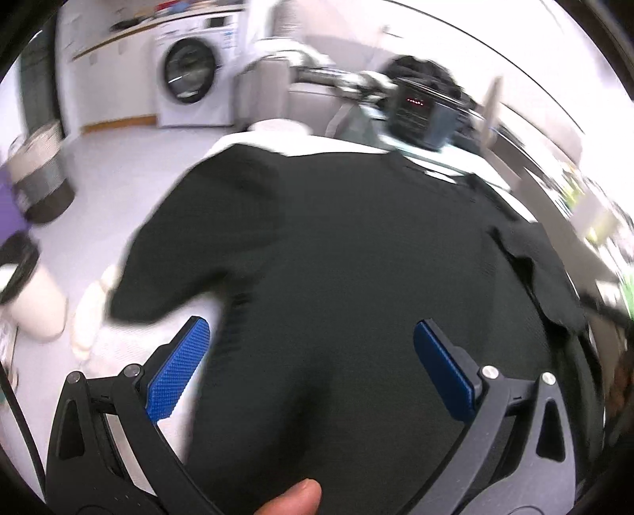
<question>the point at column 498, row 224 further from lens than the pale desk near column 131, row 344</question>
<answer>yes</answer>
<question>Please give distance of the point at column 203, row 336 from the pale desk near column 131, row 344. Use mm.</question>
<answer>97mm</answer>
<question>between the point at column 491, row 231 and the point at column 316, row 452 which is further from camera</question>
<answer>the point at column 491, row 231</answer>
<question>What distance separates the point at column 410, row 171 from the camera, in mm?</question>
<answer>396mm</answer>
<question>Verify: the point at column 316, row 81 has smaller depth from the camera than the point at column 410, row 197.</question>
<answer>no</answer>
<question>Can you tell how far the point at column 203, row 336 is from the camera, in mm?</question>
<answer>105mm</answer>
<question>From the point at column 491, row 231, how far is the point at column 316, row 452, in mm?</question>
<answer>394mm</answer>
